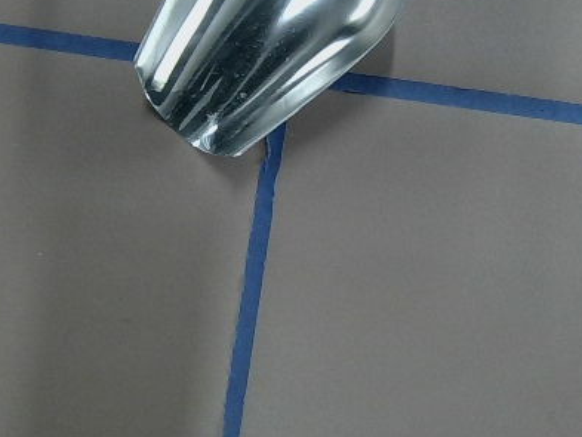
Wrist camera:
### Find the depth of the point at x=299, y=354. Use inches. Format: JSON
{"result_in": 14.0}

### Point to a metal scoop, then give the depth in inches. Format: JSON
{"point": [271, 12], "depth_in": 12.8}

